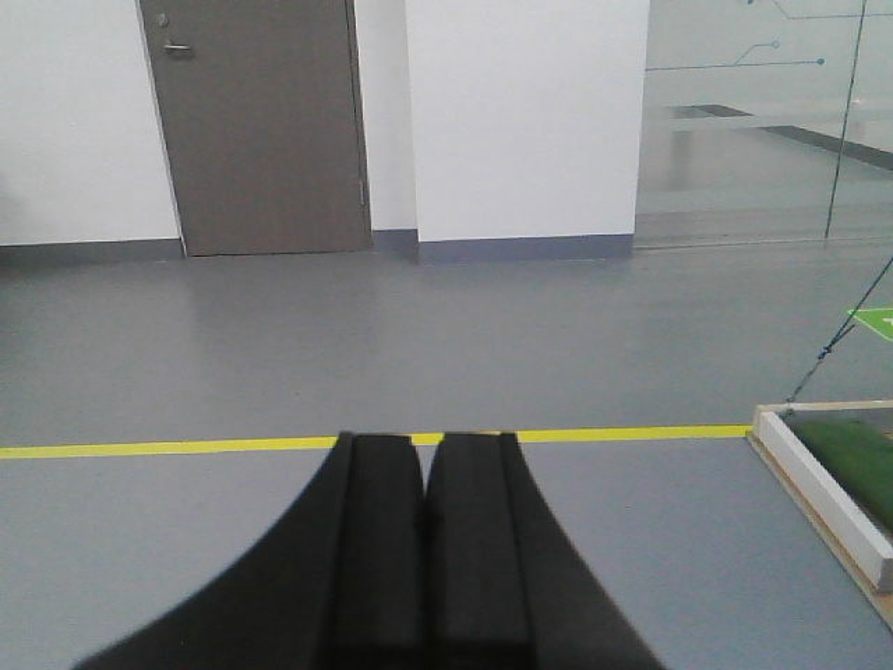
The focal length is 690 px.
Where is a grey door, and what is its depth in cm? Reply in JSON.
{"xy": [260, 124], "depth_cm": 312.8}
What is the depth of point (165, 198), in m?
3.267
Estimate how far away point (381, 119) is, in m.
3.102
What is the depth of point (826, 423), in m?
1.607
